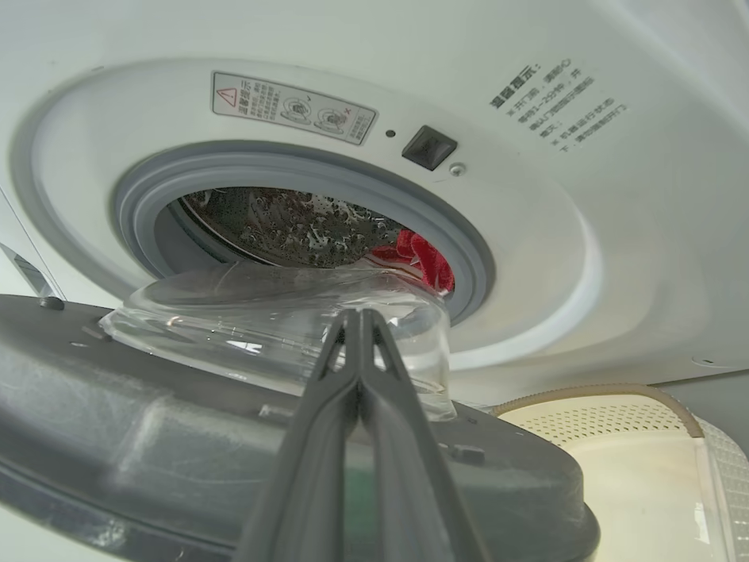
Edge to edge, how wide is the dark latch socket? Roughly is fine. 2 centimetres
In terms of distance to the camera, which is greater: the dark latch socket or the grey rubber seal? the grey rubber seal
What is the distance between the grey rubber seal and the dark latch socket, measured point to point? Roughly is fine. 18 centimetres
